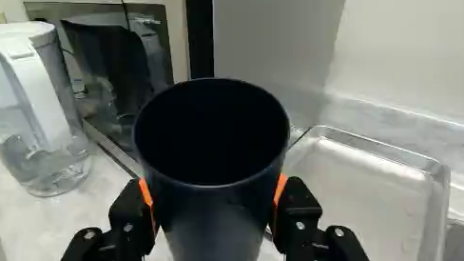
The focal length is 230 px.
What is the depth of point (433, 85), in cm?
40.5
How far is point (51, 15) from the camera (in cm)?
36.6
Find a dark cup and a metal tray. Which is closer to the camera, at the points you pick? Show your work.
Dark cup: at (218, 244), depth ≈ 11.1 cm
Metal tray: at (365, 215), depth ≈ 33.4 cm
Comparison: 11.1 < 33.4
Answer: dark cup
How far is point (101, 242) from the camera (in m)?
0.118
